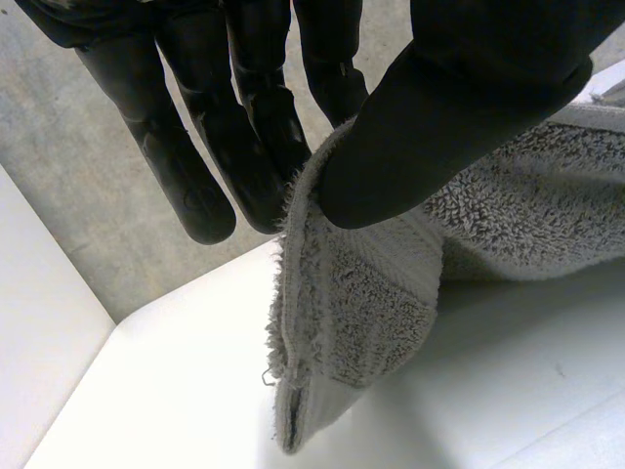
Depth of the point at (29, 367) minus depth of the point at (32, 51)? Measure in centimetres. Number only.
-11.6
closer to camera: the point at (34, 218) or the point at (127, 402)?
point at (127, 402)
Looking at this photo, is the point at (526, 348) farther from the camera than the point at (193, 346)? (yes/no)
No.
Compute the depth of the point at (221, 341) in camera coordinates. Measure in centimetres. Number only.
40.6
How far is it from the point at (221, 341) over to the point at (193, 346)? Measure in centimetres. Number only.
4.4
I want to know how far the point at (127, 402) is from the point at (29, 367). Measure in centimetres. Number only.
14.6
